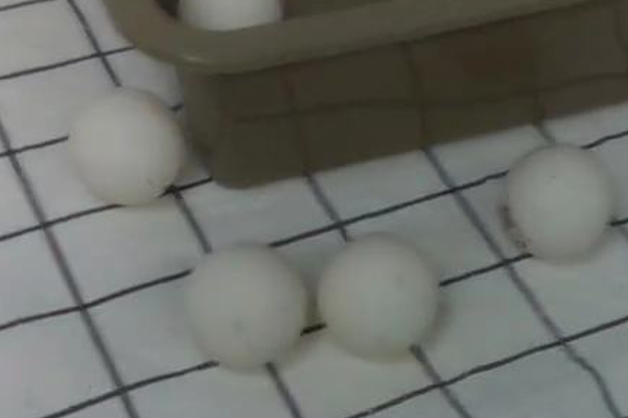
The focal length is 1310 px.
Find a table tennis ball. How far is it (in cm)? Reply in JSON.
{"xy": [376, 289], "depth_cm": 41.9}
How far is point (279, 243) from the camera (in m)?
0.468
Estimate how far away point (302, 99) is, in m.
0.438
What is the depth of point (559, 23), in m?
0.452
